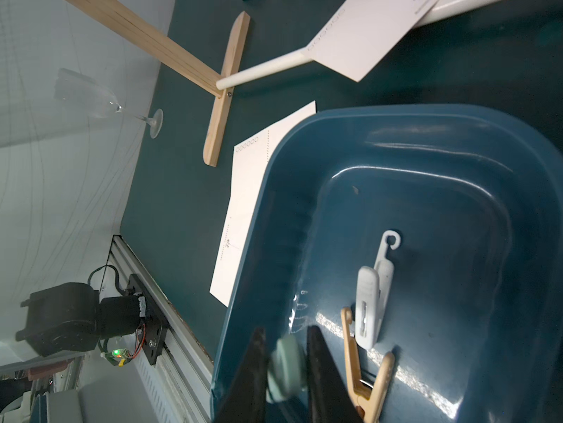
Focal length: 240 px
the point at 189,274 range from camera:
37.4 centimeters.
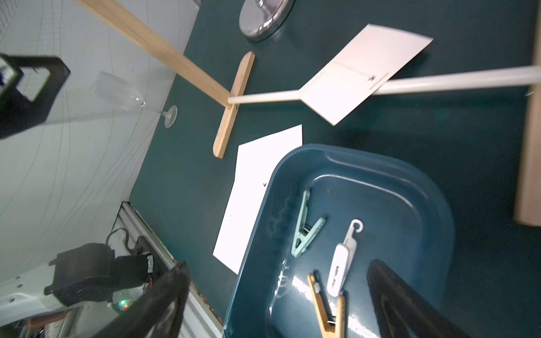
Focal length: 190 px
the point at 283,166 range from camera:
22.4 centimeters.
